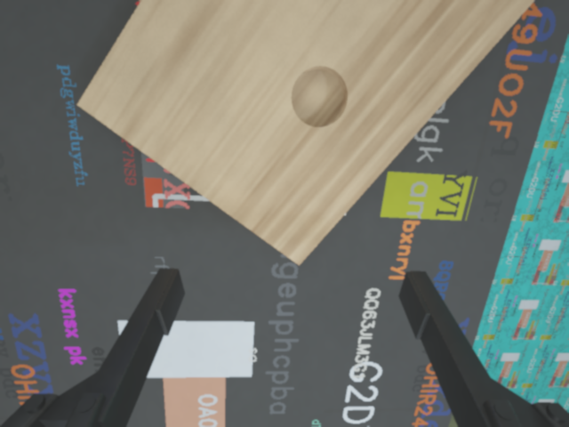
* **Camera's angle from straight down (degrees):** 17
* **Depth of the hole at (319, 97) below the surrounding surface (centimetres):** 0.9
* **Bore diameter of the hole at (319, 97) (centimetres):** 2.8
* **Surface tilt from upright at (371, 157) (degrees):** 90
